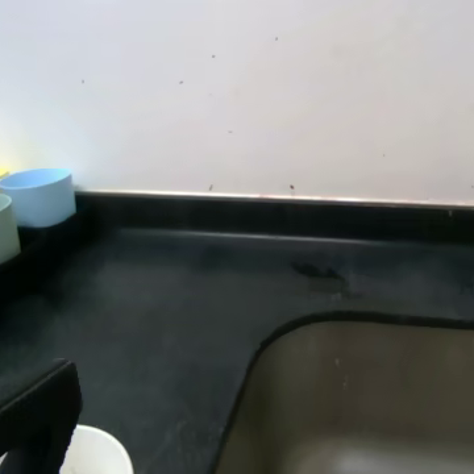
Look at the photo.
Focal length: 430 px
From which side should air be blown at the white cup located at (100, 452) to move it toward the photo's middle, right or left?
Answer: left
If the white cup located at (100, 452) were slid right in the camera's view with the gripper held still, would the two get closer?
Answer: yes
